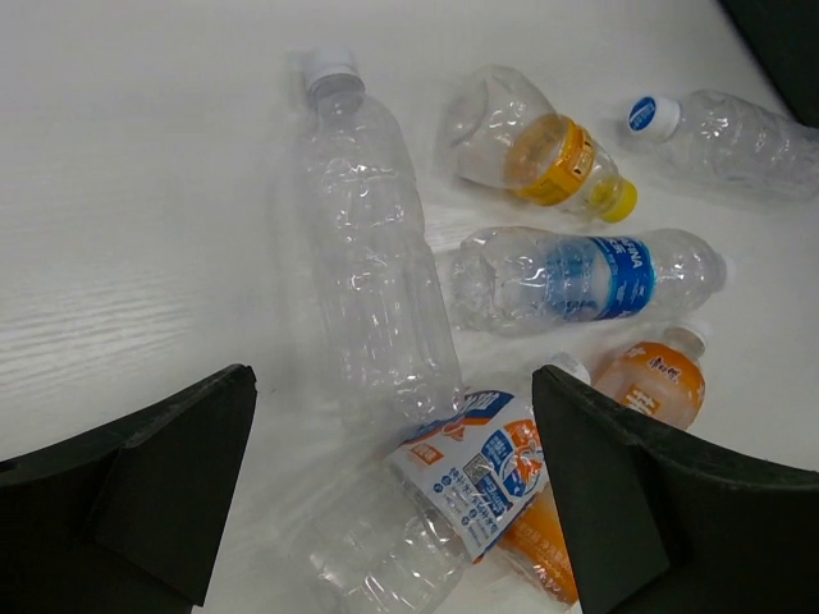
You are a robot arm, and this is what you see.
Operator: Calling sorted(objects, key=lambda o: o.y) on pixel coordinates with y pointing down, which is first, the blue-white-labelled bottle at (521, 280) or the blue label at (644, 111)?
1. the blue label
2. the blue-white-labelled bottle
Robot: 1.
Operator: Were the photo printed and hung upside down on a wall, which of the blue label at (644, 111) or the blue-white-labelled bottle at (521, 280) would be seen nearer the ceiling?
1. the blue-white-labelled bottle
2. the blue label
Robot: 1.
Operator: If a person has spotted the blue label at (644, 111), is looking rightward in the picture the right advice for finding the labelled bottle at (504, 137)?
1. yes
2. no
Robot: 2.
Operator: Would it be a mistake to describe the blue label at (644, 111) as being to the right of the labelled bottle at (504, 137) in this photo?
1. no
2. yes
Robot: 1.
